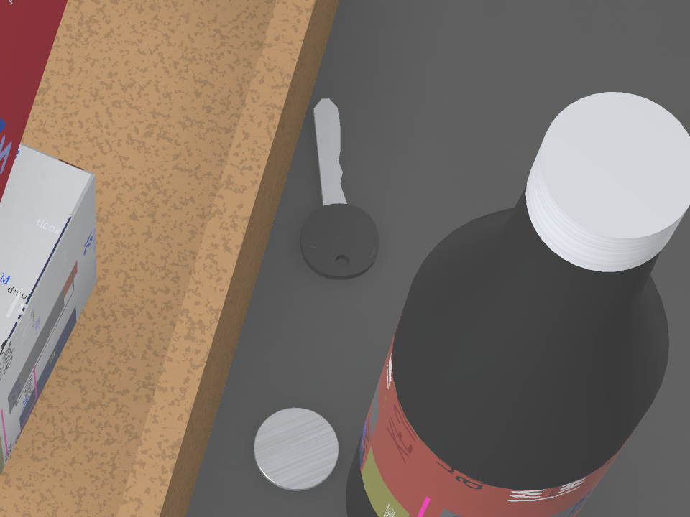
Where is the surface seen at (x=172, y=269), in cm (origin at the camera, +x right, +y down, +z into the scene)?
(-4.9, 0.3, 67.4)

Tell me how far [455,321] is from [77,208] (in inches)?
5.05

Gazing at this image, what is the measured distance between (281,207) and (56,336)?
8.3 centimetres

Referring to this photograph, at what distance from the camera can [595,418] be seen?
1.684 ft

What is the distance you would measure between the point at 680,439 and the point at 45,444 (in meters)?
0.178

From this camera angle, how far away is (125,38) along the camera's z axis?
69.9cm

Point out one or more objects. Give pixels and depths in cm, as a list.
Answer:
- bottle [532,330]: 49.0 cm

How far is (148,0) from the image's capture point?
0.704m

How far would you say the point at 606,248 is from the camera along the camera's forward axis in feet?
1.461

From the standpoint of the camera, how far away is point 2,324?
58.1cm

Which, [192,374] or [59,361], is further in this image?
[59,361]

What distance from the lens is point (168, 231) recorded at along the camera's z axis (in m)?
0.678

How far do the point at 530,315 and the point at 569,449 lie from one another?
0.047 metres

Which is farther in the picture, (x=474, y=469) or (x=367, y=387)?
(x=367, y=387)

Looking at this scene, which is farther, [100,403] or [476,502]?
[100,403]

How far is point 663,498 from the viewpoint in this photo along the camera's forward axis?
2.184 feet

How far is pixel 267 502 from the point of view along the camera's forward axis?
0.654 meters

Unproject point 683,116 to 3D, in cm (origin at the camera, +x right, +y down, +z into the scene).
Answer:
(10.1, -4.2, 71.0)
